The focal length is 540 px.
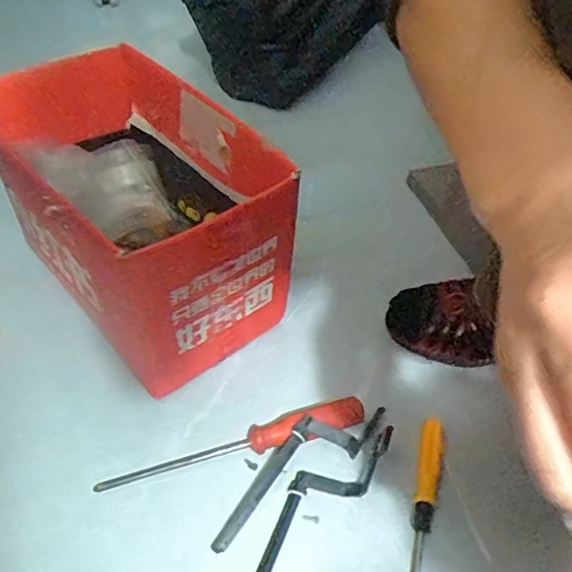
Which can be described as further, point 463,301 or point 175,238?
point 463,301

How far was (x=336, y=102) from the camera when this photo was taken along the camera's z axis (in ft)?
2.918

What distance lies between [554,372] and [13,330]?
19.50 inches

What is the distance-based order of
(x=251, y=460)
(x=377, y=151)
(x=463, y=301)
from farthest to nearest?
1. (x=377, y=151)
2. (x=463, y=301)
3. (x=251, y=460)

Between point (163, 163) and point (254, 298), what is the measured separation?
19.6cm

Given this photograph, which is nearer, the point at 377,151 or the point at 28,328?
the point at 28,328

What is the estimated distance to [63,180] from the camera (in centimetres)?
50.1

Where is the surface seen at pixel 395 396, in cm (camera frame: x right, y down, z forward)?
(9.9, 10.0, 49.2)

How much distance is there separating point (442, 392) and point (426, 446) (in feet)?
0.197

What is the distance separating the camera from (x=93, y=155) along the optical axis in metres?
0.531

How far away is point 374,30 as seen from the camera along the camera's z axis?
2.957ft

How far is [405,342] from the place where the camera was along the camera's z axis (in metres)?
0.508

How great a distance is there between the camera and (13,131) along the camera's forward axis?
0.483 metres

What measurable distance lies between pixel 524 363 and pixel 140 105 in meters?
0.487

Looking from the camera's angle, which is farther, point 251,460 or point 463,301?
point 463,301

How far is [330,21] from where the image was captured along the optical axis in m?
0.842

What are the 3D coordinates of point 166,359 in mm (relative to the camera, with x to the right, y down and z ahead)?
(-96, 59, 438)

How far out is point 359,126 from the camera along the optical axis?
0.966 m

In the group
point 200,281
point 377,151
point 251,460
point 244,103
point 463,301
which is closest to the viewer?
point 200,281

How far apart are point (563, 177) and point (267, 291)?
0.309m

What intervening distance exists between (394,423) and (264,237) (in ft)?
0.638

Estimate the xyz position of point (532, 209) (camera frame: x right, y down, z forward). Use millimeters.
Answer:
(87, -27, 192)

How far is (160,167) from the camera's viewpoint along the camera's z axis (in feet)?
1.854
